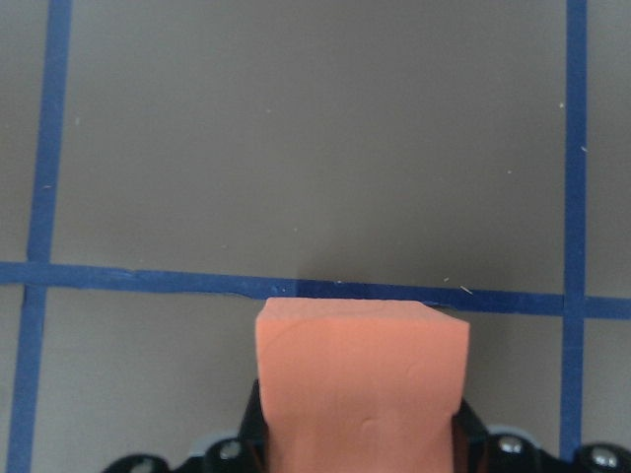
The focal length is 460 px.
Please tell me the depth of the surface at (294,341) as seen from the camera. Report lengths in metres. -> 0.125 metres or so.
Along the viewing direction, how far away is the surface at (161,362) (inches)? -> Looks like 7.7 inches.
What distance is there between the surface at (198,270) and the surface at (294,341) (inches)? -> approx 3.4 inches
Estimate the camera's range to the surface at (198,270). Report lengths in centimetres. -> Depth: 19.7 centimetres.
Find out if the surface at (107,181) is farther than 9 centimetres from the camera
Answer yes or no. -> Yes.
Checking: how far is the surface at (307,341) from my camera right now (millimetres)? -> Close to 125 millimetres.
